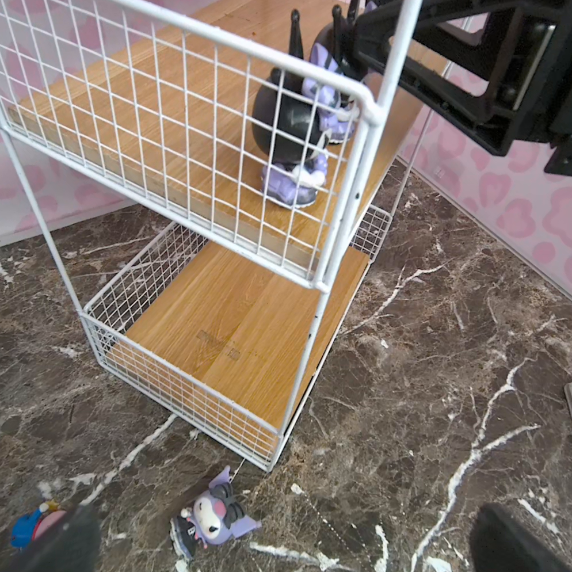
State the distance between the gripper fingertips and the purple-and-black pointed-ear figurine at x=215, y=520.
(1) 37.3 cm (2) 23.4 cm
2

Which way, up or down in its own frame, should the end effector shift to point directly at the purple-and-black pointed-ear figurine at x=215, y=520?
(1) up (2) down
2

